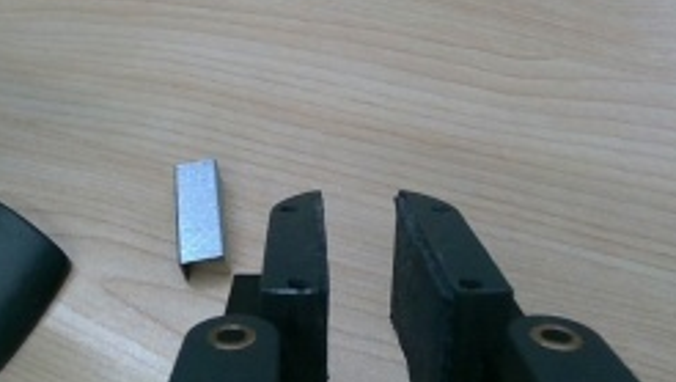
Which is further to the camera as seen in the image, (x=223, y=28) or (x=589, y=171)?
(x=223, y=28)

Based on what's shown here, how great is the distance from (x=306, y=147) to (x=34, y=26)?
0.132 meters

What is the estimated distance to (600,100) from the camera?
200mm

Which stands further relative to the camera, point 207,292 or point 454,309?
point 207,292

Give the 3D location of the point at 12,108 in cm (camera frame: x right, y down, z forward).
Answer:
(-11.7, -3.0, 20.8)

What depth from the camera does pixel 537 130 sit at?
193 mm

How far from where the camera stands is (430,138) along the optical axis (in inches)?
7.56

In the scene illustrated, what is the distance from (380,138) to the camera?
0.193 metres

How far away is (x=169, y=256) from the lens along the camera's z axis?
0.551 ft

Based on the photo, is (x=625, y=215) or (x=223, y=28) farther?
(x=223, y=28)

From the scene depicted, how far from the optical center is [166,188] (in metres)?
0.183

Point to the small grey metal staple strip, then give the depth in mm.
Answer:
[199, 212], 166 mm

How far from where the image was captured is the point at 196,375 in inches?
2.41

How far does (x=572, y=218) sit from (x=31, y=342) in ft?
0.498

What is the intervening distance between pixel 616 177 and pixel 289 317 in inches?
5.50

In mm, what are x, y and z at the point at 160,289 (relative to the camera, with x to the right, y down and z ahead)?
(-49, 27, 162)

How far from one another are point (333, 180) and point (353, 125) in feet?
0.078

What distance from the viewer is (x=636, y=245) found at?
16.6 cm
